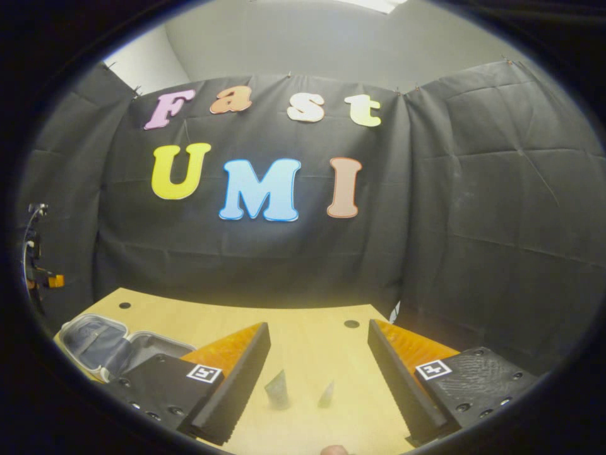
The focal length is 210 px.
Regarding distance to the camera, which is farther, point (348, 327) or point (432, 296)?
point (432, 296)

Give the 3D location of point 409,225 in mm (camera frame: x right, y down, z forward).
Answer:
(507, -11, 865)

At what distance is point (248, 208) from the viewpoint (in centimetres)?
81.5

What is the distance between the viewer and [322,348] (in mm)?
474

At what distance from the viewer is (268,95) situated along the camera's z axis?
2.723 feet

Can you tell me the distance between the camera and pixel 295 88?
2.772 feet

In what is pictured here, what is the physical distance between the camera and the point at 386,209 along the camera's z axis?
2.846 ft

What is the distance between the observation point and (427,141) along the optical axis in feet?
2.588

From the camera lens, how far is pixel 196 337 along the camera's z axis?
452 mm

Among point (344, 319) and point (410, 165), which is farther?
point (410, 165)

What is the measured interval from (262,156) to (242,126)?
0.218 meters

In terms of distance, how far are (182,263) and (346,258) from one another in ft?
2.428

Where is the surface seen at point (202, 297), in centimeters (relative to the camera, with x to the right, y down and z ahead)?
(-46.0, 35.5, 78.6)

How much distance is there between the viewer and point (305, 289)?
33.00 inches

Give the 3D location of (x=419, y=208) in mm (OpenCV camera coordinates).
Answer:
(539, -106, 825)

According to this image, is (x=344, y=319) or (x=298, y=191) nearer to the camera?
(x=344, y=319)

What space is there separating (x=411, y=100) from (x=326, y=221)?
3.298ft

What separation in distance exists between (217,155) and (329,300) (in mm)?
897

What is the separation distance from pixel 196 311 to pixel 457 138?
1349 mm

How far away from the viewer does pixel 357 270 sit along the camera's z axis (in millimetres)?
864

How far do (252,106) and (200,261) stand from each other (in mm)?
869
